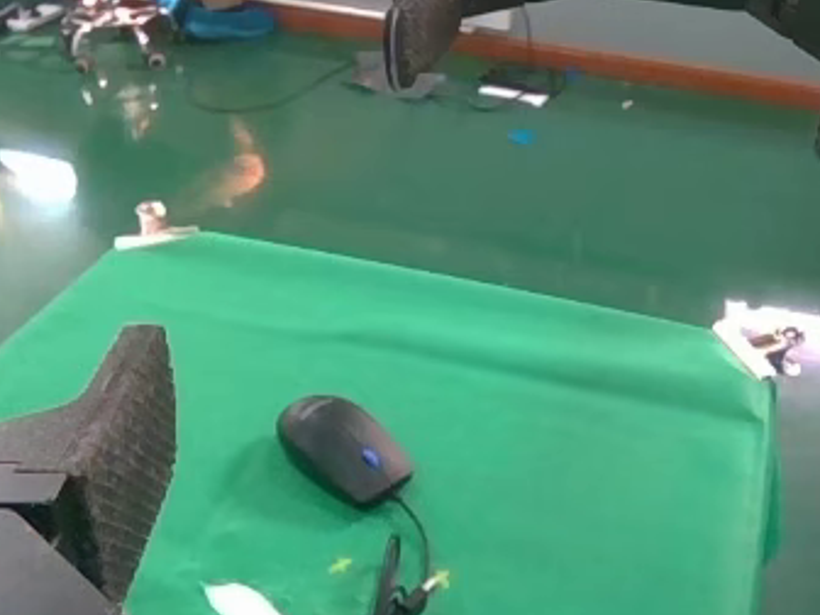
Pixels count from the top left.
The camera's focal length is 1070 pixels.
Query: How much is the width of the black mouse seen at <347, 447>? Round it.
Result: around 6 centimeters
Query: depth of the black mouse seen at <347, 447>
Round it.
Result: around 72 centimeters
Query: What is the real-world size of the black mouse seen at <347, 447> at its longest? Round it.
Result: around 10 centimeters
